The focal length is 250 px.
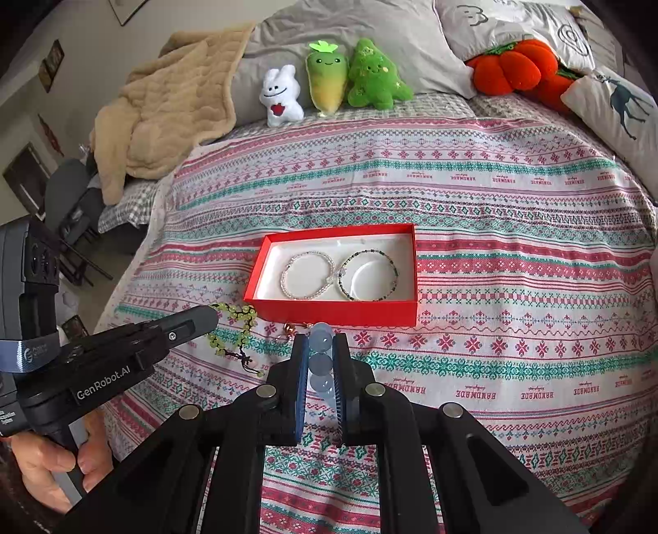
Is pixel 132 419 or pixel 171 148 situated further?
pixel 171 148

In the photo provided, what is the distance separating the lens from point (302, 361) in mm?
99

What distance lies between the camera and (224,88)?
0.616m

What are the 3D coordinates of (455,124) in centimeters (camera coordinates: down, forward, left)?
(-28.9, 36.3, -25.3)

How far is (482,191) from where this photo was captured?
31.5cm

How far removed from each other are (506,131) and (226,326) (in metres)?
0.569

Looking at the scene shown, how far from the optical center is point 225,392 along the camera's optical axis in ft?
0.856

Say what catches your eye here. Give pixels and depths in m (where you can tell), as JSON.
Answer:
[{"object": "orange pumpkin cushion", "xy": [510, 66]}, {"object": "small copper-coloured trinket", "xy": [288, 329]}, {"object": "beige blanket", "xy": [165, 111], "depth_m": 0.699}, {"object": "green bracelet", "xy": [237, 329]}, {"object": "patterned bedspread", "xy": [514, 288], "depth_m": 0.221}, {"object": "pale blue bead bracelet", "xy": [321, 364]}]

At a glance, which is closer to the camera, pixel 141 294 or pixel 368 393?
pixel 368 393

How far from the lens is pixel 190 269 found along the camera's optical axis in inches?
15.60

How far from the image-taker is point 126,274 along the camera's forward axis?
0.579 metres

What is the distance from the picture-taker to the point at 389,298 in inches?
9.44

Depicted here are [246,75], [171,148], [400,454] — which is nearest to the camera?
[400,454]

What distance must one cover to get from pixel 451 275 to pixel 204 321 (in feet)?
0.847

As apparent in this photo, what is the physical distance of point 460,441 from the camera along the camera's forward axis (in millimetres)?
48

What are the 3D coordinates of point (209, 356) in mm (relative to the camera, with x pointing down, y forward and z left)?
(104, 296, 147)

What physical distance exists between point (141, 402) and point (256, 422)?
0.373m

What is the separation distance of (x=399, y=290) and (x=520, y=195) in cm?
27.2
